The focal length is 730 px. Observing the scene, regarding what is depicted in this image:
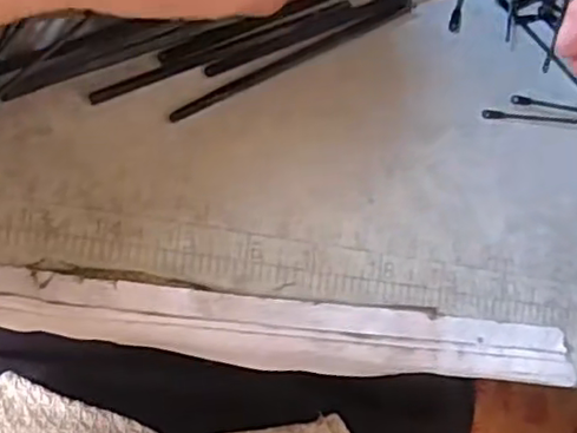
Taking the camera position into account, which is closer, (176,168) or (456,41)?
(176,168)

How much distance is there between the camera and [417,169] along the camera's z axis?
0.917 feet

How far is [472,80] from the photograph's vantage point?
28.5cm

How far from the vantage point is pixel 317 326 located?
26.5 cm

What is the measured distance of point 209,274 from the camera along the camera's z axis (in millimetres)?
258

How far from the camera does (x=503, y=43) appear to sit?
0.289 metres

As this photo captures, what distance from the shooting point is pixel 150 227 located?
0.253m

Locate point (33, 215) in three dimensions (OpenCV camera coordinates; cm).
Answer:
(-8.7, 0.0, 24.3)

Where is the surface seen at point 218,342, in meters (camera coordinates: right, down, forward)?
(-0.025, 0.045, 0.256)

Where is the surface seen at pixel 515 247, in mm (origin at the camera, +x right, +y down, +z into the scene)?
(86, 12, 287)

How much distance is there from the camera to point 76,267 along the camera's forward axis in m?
0.246

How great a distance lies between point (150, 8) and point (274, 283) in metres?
0.112

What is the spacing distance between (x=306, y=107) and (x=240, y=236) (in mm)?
52

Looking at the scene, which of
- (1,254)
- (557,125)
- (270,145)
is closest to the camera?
(1,254)

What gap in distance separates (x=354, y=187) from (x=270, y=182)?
3.2 cm

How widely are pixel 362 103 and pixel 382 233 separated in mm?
48

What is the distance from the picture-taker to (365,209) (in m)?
0.274

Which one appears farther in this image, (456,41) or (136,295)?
(456,41)

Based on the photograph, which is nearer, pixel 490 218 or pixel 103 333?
pixel 103 333

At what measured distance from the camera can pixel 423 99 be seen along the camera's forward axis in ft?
0.918

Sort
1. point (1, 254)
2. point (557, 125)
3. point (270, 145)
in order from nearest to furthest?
point (1, 254), point (270, 145), point (557, 125)

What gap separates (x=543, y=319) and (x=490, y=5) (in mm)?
121

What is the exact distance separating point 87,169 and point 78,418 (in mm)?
146
